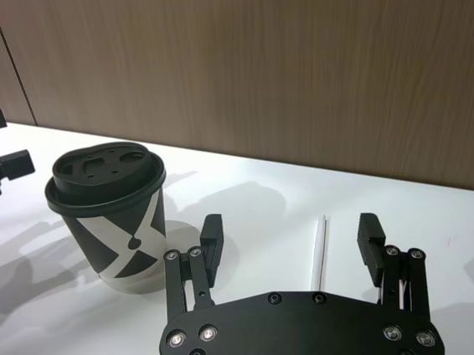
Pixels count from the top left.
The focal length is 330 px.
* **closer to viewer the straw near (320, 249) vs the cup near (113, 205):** cup
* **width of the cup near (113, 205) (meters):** 0.079
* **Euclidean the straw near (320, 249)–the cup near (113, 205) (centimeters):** 19.1
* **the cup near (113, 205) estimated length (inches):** 4.7
